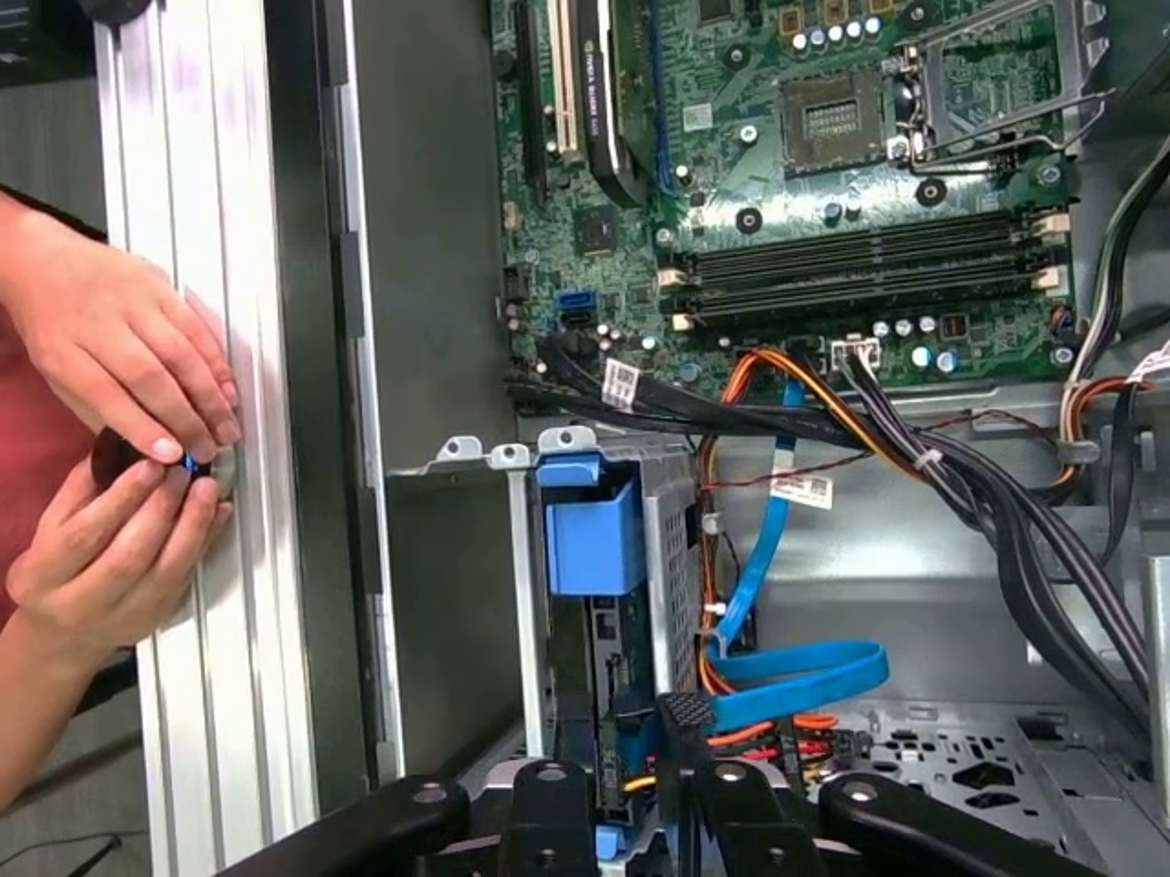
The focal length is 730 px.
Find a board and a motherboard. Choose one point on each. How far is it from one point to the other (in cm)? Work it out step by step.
Board: pixel (733, 73), depth ~ 32.8 cm
Motherboard: pixel (818, 178), depth ~ 31.8 cm
Offset across the image ~ 6.2 cm
Depth offset = 32.8 - 31.8 = 1.0 cm
Distance = sqrt(offset across the image**2 + depth offset**2) = sqrt(6.2**2 + 1.0**2) = 6.3 cm
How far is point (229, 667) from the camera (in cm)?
45.3
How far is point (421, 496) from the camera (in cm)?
28.6
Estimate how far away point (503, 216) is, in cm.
36.3
